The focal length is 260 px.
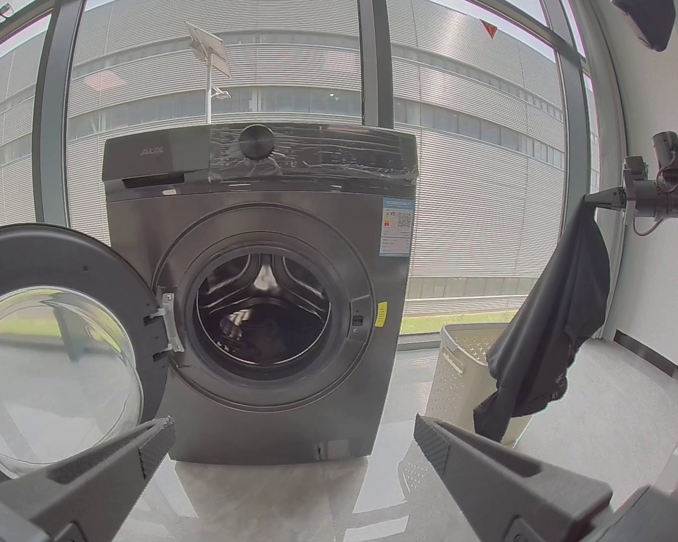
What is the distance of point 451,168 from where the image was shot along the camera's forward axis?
1.18 m

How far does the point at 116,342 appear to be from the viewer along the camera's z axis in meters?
0.28

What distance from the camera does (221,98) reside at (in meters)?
0.90

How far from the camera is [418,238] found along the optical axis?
48.46 inches

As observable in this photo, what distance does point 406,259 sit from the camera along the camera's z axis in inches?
20.64

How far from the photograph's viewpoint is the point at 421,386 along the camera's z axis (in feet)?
3.44

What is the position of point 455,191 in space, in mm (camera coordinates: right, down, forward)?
(572, -384, 1211)

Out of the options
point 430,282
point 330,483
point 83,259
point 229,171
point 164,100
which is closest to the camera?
point 83,259

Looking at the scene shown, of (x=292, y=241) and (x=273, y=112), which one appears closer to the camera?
(x=292, y=241)

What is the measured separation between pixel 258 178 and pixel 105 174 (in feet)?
0.94

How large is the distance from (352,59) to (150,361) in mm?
1336

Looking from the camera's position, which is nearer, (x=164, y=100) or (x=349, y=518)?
(x=349, y=518)

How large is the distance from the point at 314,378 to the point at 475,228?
1.17m

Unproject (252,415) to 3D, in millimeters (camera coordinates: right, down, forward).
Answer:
(-196, 343, 529)

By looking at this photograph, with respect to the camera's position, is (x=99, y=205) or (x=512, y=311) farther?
(x=512, y=311)

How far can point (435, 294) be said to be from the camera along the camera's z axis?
1.35 metres

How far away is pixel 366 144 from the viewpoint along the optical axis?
17.69 inches

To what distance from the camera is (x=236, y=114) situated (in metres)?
0.93

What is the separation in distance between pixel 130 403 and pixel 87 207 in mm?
1138

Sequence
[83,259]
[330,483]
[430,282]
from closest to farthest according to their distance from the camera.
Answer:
[83,259] → [330,483] → [430,282]

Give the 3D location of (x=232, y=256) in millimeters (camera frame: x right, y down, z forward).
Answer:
(-191, -28, 439)

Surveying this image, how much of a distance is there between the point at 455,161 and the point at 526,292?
100.5 cm

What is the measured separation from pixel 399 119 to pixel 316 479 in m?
1.36
